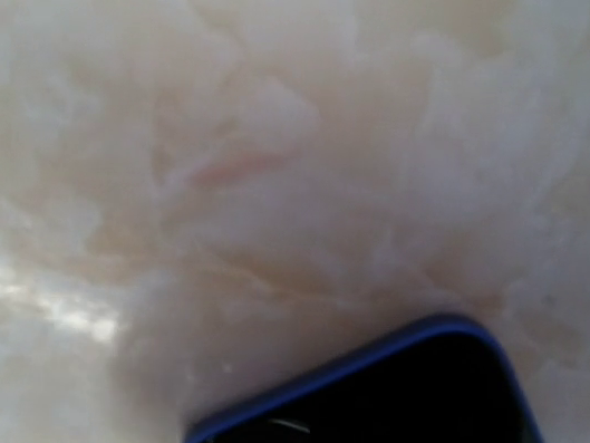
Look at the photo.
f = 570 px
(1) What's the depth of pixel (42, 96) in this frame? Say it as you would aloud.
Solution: eleven centimetres
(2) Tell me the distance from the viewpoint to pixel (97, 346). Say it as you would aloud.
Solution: eleven centimetres
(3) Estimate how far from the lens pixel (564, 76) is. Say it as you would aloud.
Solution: ten centimetres
